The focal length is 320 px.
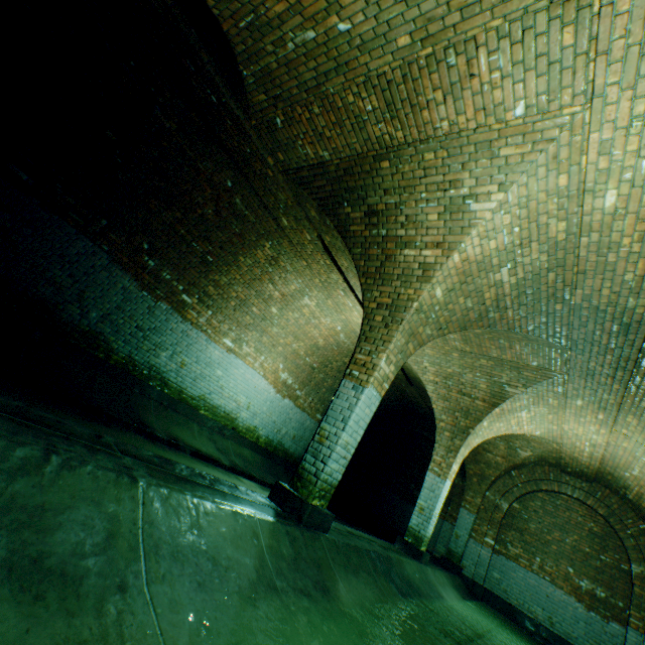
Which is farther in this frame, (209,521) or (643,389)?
(643,389)

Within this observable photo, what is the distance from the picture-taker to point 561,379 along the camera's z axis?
21.1 ft

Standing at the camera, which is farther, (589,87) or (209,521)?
(589,87)

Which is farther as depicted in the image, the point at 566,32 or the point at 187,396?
the point at 187,396

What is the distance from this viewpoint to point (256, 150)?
5.29 metres

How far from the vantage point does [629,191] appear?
315 cm

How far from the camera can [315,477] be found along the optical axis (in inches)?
158

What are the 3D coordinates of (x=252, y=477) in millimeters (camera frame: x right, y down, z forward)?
(-1715, 3789, 7898)

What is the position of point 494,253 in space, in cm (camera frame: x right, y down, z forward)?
(228, -92, 429)

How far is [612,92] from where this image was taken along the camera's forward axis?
2641 mm

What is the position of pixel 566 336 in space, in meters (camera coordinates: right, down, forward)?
(4.06, 0.23, 5.36)

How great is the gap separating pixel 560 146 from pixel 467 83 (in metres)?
1.12

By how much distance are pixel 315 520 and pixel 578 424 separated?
6.92 meters

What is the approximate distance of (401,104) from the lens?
3660 millimetres

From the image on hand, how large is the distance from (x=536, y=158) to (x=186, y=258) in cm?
648

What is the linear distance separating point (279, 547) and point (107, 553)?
5.68ft

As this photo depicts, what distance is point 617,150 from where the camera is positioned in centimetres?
294

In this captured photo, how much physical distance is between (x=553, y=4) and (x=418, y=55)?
1.11 m

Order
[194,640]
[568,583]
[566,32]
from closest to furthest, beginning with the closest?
[194,640] → [566,32] → [568,583]

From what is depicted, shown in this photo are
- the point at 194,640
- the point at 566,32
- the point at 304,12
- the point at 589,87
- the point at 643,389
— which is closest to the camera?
the point at 194,640

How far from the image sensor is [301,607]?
2521 mm

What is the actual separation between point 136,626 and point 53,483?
2.60 feet

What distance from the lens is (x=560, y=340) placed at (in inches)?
216
